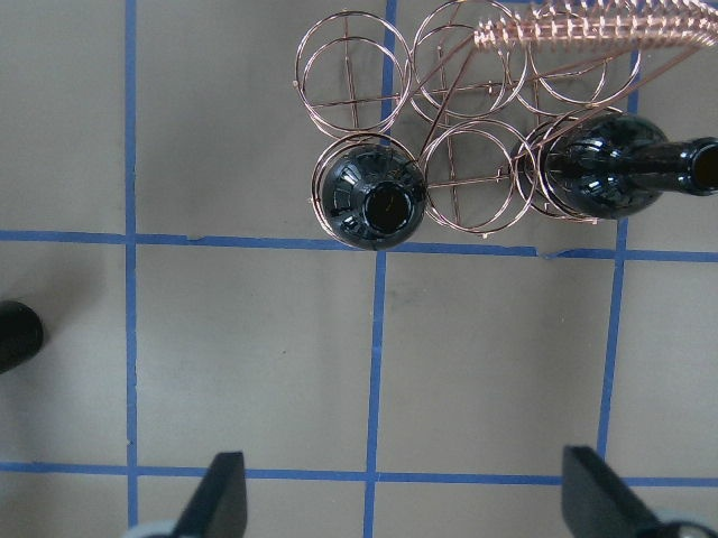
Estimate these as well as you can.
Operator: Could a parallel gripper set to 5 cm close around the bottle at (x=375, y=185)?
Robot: Nope
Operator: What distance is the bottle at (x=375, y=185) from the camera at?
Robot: 24.9 cm
